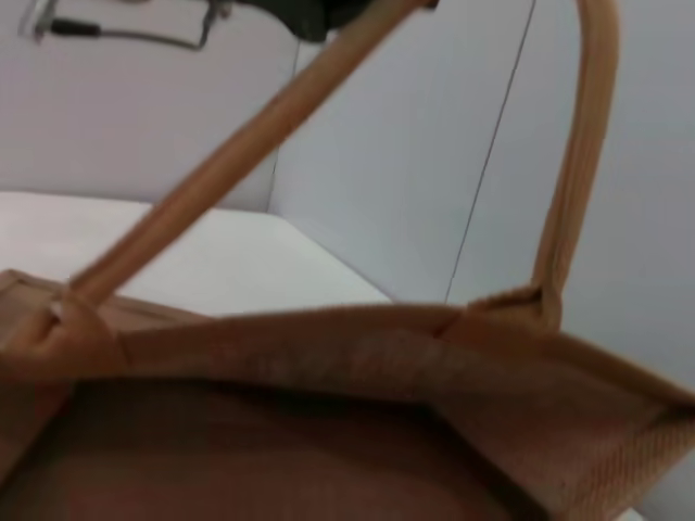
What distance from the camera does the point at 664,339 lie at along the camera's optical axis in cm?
42.7

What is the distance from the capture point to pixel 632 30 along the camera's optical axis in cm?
46.0

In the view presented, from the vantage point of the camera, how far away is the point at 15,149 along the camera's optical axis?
73.6 centimetres

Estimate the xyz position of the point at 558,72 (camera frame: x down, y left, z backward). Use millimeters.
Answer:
(-146, -156, -508)

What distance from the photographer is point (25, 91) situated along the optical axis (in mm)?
721

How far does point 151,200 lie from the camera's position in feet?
2.73

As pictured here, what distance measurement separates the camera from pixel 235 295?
600 mm

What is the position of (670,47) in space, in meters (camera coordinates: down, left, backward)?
(-0.142, -0.208, -0.438)

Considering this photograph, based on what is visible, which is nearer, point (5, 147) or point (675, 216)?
point (675, 216)

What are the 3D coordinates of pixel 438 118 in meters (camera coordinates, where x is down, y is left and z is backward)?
(-0.137, -0.079, -0.627)

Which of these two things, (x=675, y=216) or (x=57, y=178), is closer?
(x=675, y=216)

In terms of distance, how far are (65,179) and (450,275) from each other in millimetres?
470

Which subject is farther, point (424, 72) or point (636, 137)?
point (424, 72)

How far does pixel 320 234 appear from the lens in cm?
81.3

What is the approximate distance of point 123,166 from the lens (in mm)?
801

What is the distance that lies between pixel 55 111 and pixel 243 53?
0.23 metres

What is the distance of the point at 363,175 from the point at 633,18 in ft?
1.11

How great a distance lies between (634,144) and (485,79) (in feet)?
0.53

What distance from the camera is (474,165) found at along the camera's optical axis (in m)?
0.58

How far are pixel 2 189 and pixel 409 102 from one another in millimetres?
461

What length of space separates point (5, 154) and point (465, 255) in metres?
0.52
